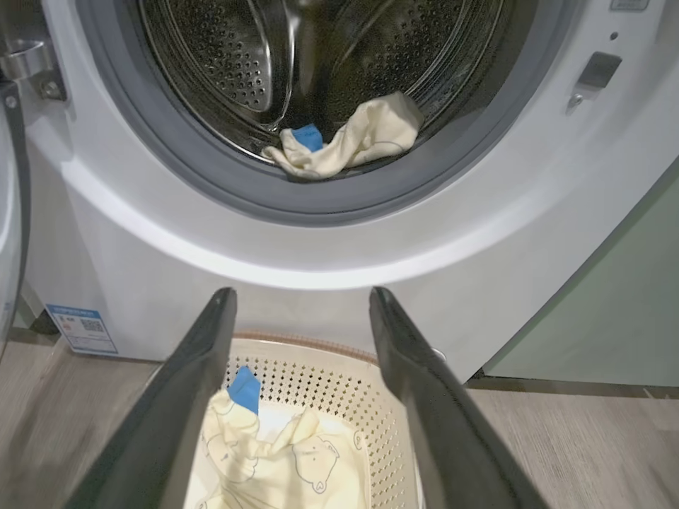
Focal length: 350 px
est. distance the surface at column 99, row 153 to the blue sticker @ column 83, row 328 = 0.28 m
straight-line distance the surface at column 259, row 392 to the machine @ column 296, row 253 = 0.23 m
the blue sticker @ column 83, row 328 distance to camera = 0.43 m
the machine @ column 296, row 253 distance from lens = 0.37 m
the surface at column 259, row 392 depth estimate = 0.47 m
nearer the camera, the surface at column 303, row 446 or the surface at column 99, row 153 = the surface at column 99, row 153
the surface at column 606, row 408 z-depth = 0.64 m
